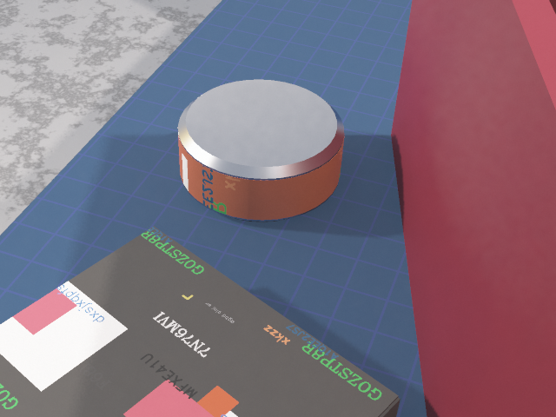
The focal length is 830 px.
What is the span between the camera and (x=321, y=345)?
1.047 ft

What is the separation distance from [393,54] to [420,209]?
20.6 centimetres

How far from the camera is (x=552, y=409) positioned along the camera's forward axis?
18.7 centimetres

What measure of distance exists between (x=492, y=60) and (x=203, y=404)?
153 millimetres

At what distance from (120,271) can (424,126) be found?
0.147 m

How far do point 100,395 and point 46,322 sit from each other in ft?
0.140

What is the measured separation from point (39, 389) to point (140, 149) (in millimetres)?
186

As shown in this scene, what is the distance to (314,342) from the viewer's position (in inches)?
12.59

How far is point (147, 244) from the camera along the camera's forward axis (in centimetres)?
35.7

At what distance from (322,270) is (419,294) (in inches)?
2.00

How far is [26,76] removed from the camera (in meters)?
1.728

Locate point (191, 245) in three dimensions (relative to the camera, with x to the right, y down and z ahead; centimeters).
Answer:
(-4.2, 1.8, 40.1)

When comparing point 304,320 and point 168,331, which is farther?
point 304,320

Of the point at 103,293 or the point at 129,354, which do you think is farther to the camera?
the point at 103,293

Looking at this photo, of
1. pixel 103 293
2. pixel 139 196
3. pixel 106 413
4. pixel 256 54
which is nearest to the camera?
pixel 106 413

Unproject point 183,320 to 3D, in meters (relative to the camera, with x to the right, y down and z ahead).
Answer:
(-0.037, 0.044, 0.326)

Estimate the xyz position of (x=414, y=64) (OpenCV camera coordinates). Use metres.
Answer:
(0.067, -0.070, 0.404)

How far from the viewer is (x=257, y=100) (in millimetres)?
436

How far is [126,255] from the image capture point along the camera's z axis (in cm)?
35.2

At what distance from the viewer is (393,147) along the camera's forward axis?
0.462 metres

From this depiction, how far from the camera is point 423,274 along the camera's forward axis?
0.354 metres

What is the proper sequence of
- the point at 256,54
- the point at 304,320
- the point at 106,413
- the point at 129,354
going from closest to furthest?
the point at 106,413 < the point at 129,354 < the point at 304,320 < the point at 256,54

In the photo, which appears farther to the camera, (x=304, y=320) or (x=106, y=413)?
(x=304, y=320)
